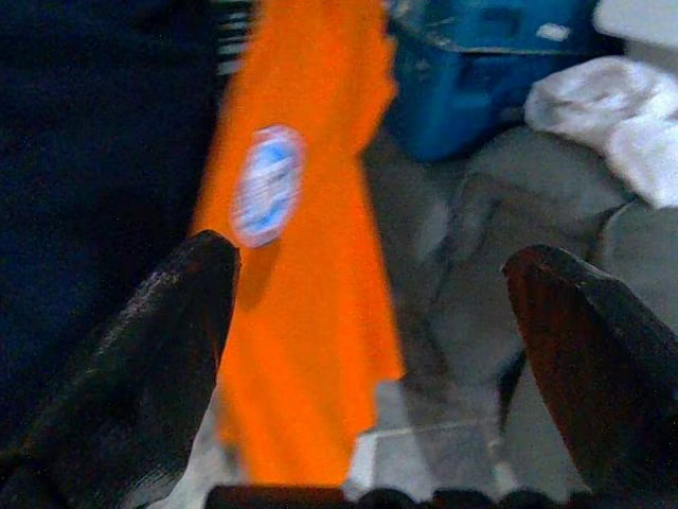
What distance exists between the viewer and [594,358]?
0.233 feet

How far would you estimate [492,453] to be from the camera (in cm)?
81.5

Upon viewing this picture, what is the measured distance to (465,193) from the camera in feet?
2.073

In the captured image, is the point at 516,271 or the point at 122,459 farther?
the point at 516,271

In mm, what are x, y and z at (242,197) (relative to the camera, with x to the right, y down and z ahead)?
(-60, -33, 270)

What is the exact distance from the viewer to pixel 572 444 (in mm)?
79

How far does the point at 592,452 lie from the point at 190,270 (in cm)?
7.7

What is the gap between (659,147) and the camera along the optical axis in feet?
1.427

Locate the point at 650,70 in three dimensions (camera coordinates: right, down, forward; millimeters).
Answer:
(349, -201, 479)

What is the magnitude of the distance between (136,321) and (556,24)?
2.263 feet

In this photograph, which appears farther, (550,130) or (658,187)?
(550,130)

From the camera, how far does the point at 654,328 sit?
67 mm

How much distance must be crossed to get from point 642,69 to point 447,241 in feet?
1.109

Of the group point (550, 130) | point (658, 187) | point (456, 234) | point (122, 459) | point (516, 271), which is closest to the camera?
point (122, 459)

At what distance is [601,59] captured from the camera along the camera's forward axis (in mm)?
493

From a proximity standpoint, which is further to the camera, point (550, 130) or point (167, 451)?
point (550, 130)

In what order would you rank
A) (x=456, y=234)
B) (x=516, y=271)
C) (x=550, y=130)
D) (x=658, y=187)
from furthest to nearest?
(x=456, y=234), (x=550, y=130), (x=658, y=187), (x=516, y=271)

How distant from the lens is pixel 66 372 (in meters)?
0.060

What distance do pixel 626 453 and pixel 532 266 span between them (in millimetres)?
38

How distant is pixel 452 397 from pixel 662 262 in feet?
1.902

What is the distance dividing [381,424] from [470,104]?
1.988 feet

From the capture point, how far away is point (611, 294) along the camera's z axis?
73 mm

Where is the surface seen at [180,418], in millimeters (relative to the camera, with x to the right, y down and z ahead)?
(-27, 29, 74)
